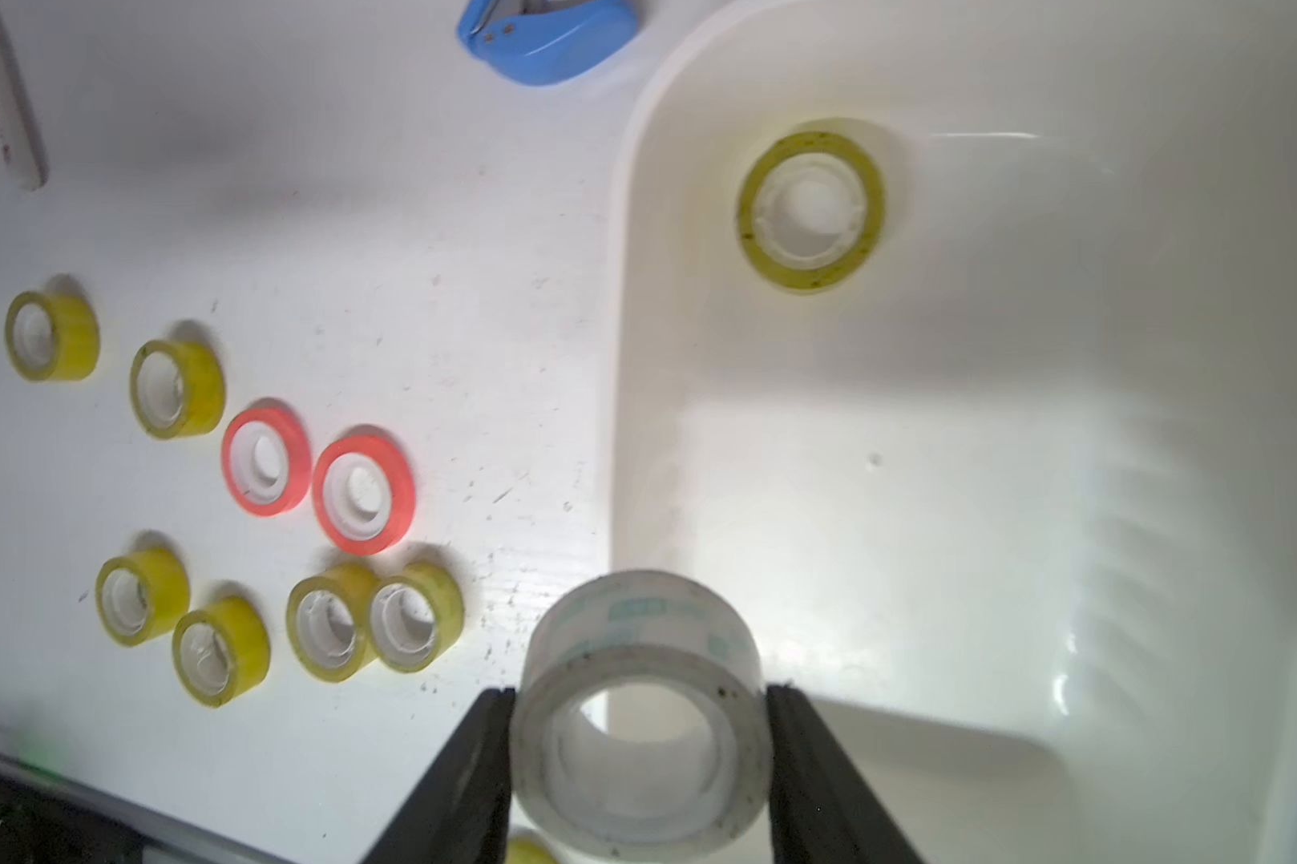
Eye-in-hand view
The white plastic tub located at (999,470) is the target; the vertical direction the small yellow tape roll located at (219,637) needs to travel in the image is up.
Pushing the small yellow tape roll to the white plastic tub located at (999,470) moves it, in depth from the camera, closer
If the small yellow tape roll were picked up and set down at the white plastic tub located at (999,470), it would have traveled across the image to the right.
